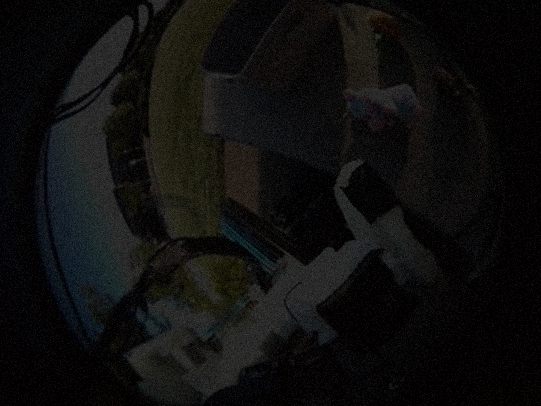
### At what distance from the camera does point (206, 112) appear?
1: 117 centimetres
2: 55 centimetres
2: 55 centimetres

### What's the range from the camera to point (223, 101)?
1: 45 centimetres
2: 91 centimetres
1: 45 centimetres

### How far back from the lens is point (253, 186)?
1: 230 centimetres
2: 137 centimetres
2: 137 centimetres

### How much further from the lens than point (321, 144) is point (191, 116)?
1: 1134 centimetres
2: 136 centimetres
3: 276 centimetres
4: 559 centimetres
2: 136 centimetres

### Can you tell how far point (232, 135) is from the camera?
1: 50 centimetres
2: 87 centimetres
1: 50 centimetres

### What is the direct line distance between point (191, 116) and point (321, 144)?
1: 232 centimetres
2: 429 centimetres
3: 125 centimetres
1: 232 centimetres

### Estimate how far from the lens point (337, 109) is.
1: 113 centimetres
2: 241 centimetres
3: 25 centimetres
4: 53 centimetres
3: 25 centimetres

